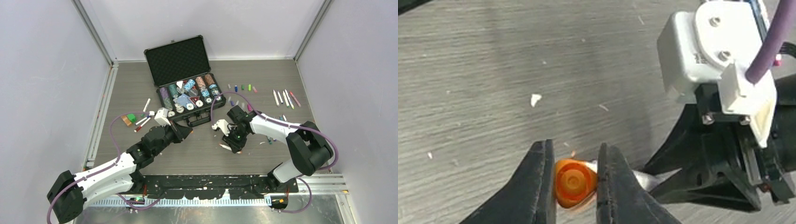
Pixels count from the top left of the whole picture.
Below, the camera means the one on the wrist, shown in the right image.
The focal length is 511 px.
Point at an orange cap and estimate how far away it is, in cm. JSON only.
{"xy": [570, 182], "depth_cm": 14.1}
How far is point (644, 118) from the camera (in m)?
0.406
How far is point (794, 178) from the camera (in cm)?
59.5
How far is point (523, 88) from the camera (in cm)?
32.0
